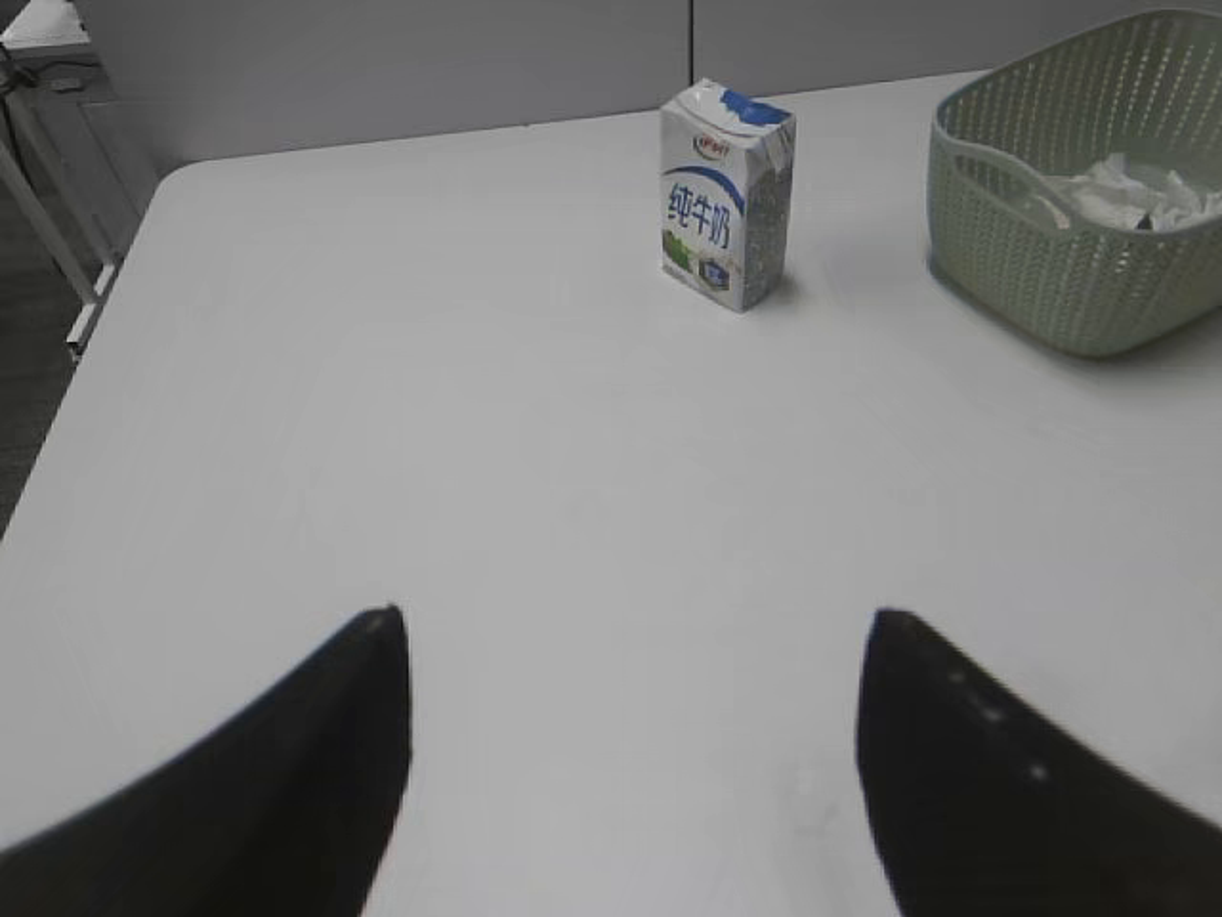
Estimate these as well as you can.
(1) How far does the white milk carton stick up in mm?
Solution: I'd say 103 mm.
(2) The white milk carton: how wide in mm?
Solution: Best guess: 67 mm.
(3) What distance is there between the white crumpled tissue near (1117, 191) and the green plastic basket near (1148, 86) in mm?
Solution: ~63 mm
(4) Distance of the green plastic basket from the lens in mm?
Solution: Around 559 mm.
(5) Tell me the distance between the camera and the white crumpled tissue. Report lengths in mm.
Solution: The white crumpled tissue sits about 564 mm away.
